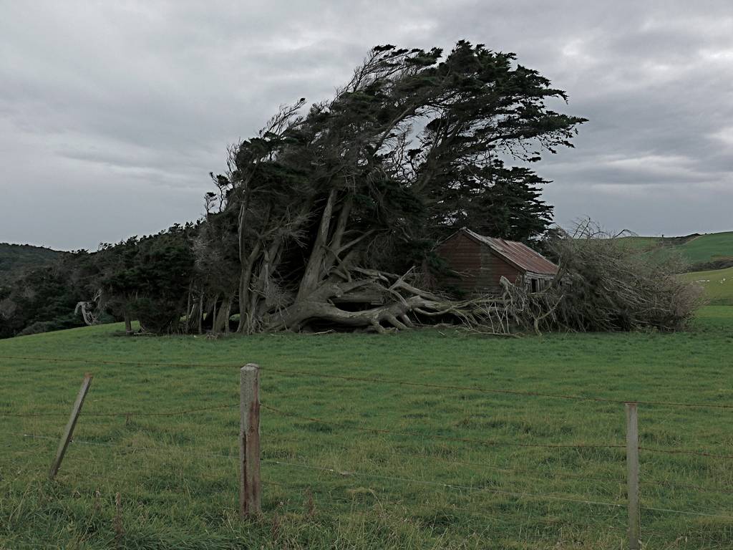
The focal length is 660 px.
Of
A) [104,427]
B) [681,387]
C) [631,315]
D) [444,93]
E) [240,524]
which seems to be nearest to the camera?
[240,524]

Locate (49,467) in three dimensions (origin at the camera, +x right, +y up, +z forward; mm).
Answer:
(-3288, -1995, 6816)

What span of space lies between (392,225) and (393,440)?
75.8 ft

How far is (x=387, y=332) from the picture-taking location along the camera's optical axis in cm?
2772

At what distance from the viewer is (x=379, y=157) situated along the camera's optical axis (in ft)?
102

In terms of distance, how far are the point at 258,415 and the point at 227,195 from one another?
24.5 metres

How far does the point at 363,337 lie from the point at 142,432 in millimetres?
17368

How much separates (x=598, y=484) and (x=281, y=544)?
138 inches

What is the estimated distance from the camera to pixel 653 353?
18969 mm

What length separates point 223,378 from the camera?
1415cm

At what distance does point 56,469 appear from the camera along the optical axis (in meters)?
6.27

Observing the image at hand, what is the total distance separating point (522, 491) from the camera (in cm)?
639

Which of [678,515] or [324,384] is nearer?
[678,515]

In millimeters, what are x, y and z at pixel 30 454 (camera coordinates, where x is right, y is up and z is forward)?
(-3830, -2044, 7484)

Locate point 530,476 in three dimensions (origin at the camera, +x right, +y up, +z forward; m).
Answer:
(1.72, -2.12, 6.90)

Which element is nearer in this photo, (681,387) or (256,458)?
(256,458)

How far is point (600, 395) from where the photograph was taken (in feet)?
39.7

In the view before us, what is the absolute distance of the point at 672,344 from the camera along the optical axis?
21.6m

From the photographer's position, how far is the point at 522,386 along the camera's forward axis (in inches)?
520

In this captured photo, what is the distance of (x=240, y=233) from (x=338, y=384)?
15921 mm

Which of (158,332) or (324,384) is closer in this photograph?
(324,384)

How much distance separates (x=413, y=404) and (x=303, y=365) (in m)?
6.45

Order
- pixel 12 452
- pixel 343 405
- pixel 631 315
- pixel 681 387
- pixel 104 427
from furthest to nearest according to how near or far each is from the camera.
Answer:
pixel 631 315 → pixel 681 387 → pixel 343 405 → pixel 104 427 → pixel 12 452
